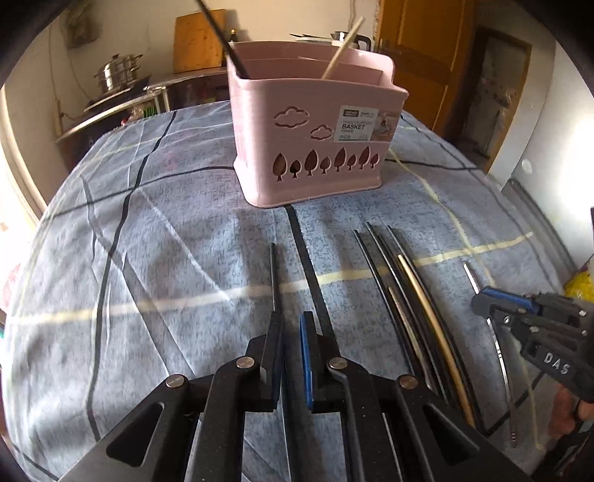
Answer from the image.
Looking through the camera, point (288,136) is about 0.153 metres away.
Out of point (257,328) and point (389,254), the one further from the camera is point (389,254).
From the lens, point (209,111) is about 0.351 metres away.
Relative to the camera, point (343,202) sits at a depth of 0.201 metres.
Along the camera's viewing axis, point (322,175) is 0.195 metres out.
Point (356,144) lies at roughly 0.177 metres from the camera.
